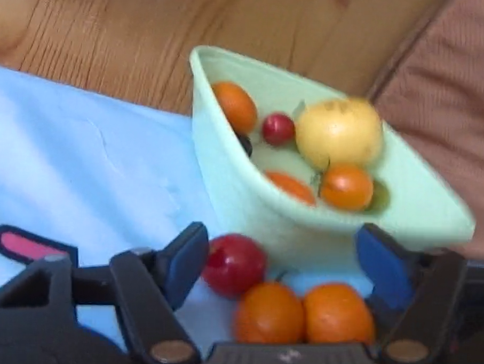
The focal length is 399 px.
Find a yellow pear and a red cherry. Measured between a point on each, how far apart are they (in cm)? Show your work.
Yellow pear: at (339, 132), depth ≈ 27.3 cm
Red cherry: at (278, 126), depth ≈ 28.4 cm
Difference in the image plane ≈ 4.3 cm
Depth difference = 28.4 - 27.3 = 1.1 cm
Distance = √(difference in the image plane² + depth difference²) = √(4.3² + 1.1²) = 4.4 cm
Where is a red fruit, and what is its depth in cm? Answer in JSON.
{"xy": [234, 264], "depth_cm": 15.7}
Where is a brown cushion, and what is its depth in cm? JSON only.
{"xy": [477, 93], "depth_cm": 40.1}
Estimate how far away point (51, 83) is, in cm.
21.6
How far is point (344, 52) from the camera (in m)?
0.344
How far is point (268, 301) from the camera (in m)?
0.146
